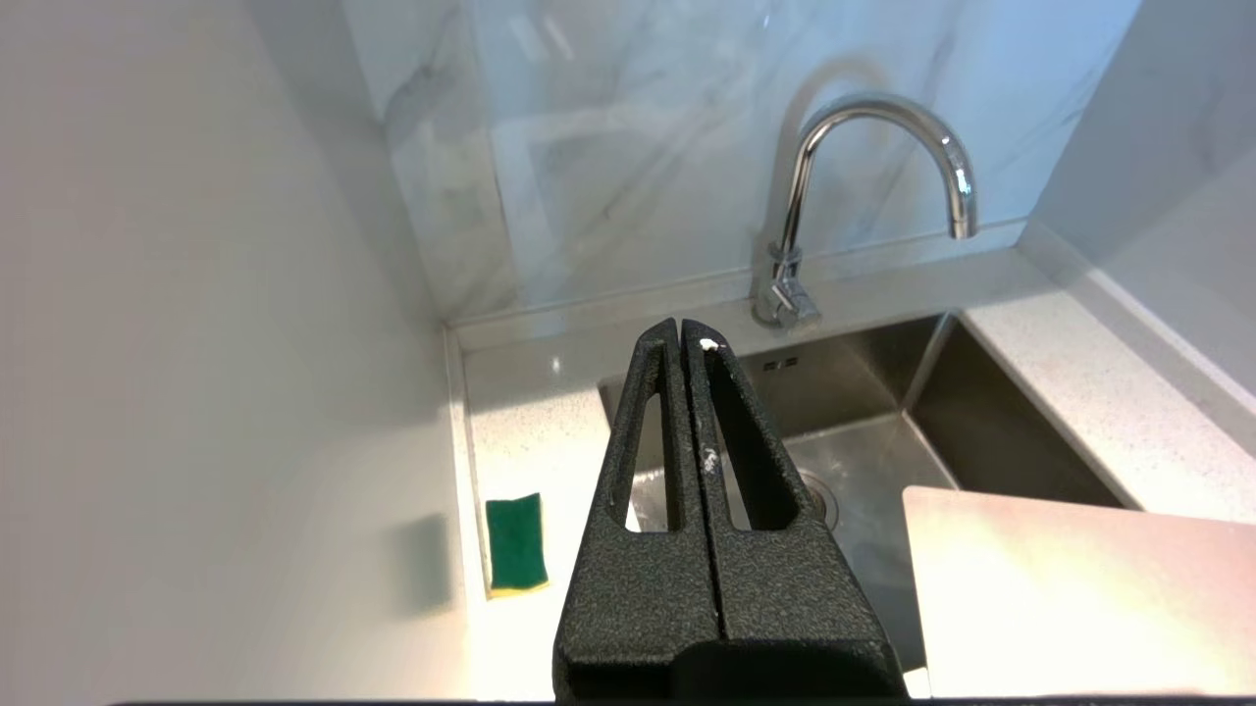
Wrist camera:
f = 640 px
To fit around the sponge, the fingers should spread 49 mm.
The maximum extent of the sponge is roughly 92 mm.
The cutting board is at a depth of 610 mm.
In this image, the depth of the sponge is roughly 640 mm.
